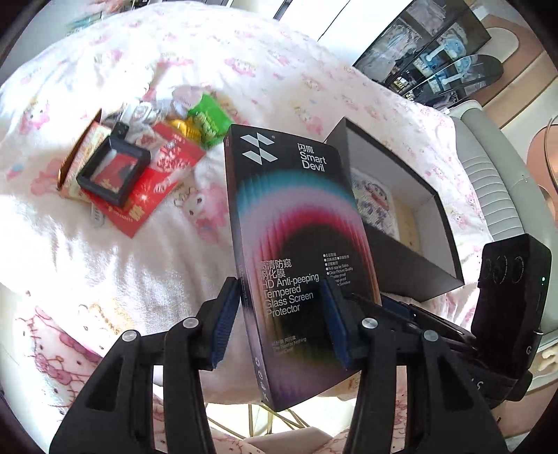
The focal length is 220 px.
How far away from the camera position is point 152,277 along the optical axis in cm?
15.6

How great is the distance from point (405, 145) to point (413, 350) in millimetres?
866

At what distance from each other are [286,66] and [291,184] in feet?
1.919

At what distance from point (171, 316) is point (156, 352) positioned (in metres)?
0.102

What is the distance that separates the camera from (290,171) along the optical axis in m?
0.140

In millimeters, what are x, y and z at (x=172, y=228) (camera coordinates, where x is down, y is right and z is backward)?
(0, -106, -198)

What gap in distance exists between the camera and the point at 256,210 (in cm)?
12.1

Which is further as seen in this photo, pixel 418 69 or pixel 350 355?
pixel 418 69

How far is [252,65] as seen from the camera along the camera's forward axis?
420mm

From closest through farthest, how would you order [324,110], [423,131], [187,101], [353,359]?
[353,359], [187,101], [324,110], [423,131]

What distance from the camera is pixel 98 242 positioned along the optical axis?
140 millimetres

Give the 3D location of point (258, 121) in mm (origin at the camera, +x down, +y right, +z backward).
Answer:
(-188, -33, -344)

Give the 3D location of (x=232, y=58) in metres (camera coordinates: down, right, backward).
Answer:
(-0.418, -0.111, -0.398)

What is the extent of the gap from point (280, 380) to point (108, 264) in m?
0.158

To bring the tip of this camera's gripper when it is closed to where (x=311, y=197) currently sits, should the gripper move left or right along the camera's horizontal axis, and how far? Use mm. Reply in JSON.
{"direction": "right", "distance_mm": 23}

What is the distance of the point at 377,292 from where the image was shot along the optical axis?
0.145 metres

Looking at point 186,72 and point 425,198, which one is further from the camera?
point 425,198

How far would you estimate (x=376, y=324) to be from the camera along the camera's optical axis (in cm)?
7.4

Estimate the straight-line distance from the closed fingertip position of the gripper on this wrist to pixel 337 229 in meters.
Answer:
0.054

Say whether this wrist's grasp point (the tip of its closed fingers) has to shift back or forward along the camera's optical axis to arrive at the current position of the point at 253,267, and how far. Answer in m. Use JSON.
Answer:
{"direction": "back", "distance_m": 0.021}

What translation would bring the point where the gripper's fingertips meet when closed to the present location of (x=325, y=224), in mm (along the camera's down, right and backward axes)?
(-37, 32, -9)

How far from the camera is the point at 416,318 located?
14.9 centimetres

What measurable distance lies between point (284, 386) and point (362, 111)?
2.614 feet

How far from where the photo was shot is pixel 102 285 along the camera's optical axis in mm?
127

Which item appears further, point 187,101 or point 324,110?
point 324,110

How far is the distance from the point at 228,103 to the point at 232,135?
0.262 metres

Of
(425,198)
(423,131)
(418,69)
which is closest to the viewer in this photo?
(425,198)
